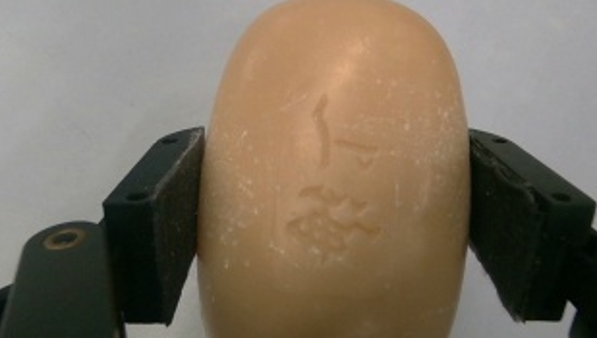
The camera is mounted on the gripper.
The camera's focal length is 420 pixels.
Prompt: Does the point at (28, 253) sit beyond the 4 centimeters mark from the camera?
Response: Yes

